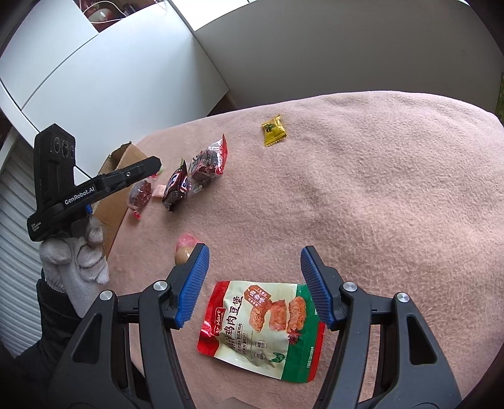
Edge to edge, the yellow sachet spans 0.025 metres.
Looking at the flat pouch and the yellow sachet, what sits nearer the lens is the flat pouch.
